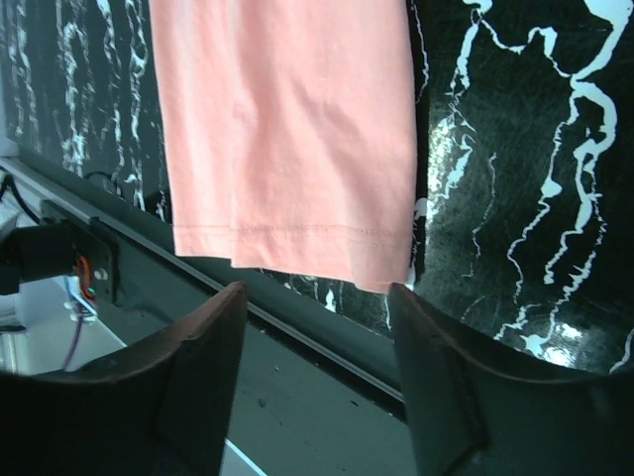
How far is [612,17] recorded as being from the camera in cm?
13.8

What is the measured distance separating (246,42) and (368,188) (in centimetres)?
12.1

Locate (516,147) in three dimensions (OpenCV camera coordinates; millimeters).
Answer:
(83, -40, 164)

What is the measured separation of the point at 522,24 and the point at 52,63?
49.4 cm

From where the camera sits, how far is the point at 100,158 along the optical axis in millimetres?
402

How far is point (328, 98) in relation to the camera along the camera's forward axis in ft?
0.691

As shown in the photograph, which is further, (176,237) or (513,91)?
(176,237)

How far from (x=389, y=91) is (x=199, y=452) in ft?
0.548

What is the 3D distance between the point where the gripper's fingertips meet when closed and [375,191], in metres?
0.073

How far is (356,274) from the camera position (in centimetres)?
20.2

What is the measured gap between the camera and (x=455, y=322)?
0.101m

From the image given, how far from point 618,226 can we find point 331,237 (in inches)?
5.23

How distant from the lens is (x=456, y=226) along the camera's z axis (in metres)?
0.186

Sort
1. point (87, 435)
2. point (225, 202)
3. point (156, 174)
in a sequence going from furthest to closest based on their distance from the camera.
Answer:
point (156, 174) → point (225, 202) → point (87, 435)

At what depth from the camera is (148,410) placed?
64 mm

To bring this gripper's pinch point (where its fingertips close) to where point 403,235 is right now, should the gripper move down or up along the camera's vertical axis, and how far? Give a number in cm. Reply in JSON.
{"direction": "up", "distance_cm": 2.3}

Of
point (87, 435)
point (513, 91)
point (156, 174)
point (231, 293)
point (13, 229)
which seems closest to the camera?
point (87, 435)

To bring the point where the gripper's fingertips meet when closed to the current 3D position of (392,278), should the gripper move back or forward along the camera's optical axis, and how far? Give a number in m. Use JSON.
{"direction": "forward", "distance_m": 0.044}

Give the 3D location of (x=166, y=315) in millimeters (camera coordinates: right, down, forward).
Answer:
(-145, 69, 364)

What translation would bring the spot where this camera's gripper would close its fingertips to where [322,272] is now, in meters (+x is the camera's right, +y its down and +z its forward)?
(0.003, -0.002, 0.081)

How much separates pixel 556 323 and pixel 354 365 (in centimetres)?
12.6

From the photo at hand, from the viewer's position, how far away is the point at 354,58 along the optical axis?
0.197 metres

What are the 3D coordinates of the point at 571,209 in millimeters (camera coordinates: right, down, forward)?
(101, -13, 156)

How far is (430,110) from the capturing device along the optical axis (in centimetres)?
18.4

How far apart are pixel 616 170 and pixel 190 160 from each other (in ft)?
0.853

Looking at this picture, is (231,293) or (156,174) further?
(156,174)

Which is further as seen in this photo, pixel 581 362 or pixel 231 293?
pixel 581 362
